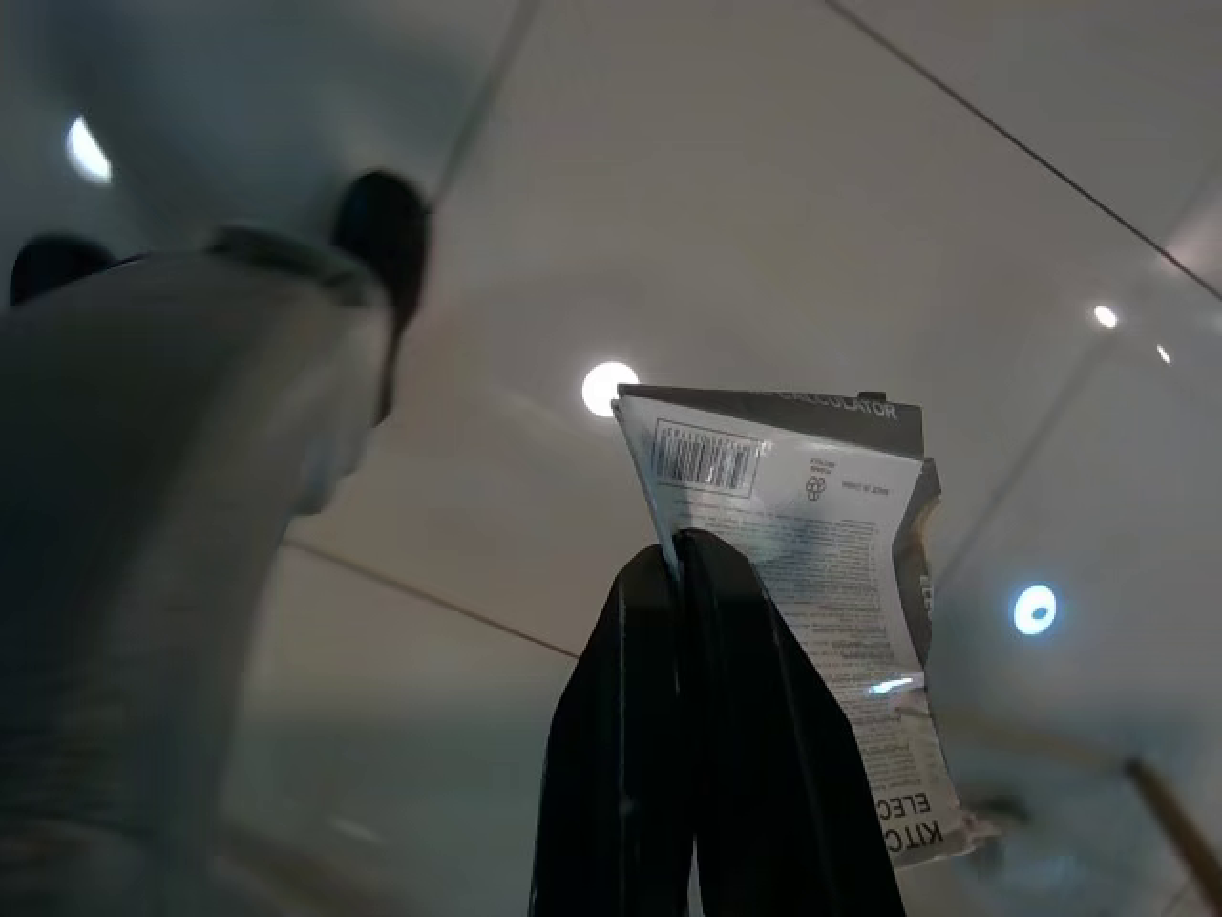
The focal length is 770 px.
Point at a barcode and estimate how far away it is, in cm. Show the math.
Location: (694, 457)
Opposite edges: (699, 486), (709, 430)
Size in pixels = sqrt((709 - 699)^2 + (486 - 430)^2) = 57 px
Physical size ≈ 1.0 cm
Distance from the camera = focal length * physical size / size in pixels = 770 * 1.0 / 57 = 13.5 cm
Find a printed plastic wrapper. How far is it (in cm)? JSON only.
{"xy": [821, 486], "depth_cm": 14.8}
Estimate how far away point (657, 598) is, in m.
0.091
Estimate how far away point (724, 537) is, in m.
0.137
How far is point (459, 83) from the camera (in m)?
0.620
